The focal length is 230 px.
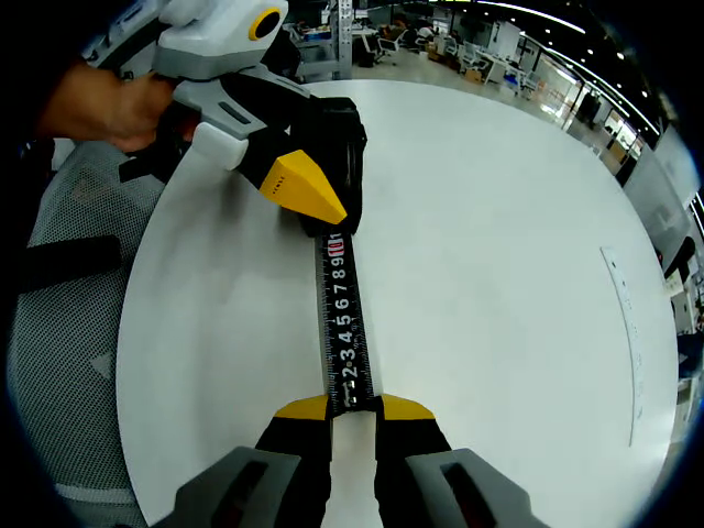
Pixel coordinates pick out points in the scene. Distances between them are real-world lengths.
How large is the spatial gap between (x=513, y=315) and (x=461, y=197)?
11.5 cm

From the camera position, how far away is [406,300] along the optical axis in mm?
151

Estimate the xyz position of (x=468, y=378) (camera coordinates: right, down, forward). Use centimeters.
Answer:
(7.4, 6.4, 13.0)

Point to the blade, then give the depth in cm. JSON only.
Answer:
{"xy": [344, 319], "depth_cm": 12.3}

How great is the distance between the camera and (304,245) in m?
0.17

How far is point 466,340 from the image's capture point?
0.14 meters

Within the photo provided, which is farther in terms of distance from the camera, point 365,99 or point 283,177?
point 365,99

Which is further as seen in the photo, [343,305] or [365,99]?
[365,99]

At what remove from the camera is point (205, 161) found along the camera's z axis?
0.738ft

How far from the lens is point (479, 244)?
0.561 ft

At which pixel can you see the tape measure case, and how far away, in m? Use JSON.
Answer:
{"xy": [332, 136], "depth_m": 0.126}

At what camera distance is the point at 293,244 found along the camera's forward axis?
0.554ft

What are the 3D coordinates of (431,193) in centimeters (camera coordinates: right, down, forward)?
(6.9, -7.9, 19.2)

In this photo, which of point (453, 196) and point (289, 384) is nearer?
point (289, 384)

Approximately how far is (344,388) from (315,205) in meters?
0.10

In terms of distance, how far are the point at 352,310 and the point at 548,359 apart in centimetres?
16.3

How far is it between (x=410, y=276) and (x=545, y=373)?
138 millimetres

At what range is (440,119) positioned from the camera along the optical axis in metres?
0.26

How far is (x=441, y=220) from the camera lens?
179 millimetres
